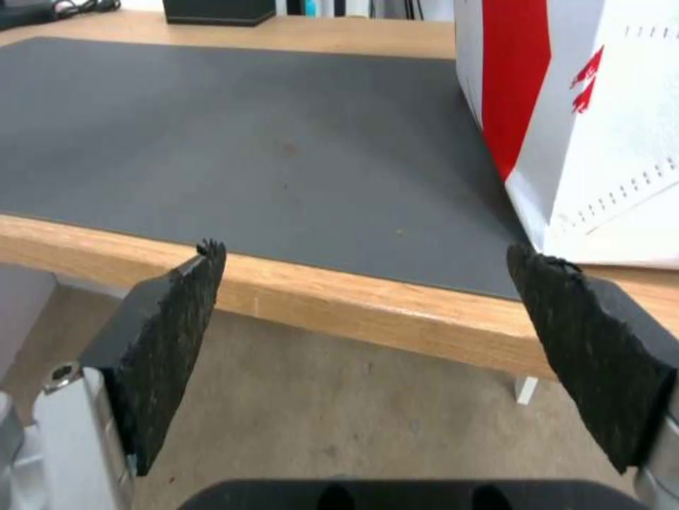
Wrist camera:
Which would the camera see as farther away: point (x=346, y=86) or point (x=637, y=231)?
point (x=346, y=86)
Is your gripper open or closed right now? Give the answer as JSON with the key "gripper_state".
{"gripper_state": "open"}
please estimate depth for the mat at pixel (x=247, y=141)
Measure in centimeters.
34.4
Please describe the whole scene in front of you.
I am facing a table with a light wooden edge and a dark grey covering on top, with a red and white bag or package standing at the right. A black box-shaped object and a dark cable sit toward the back, and a brownish floor shows below the table. My two gripper fingers, with worn black pads, are visible on either side of the view.
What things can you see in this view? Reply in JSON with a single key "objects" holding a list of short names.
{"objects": ["wooden-edged table", "dark grey surface covering", "red and white bag or package", "black box-shaped object", "black cable", "gripper fingers", "floor"]}
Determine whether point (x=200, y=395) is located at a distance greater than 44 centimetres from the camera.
Yes.
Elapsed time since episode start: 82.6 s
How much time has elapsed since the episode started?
82.6 s
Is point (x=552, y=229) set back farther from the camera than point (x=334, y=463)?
No.
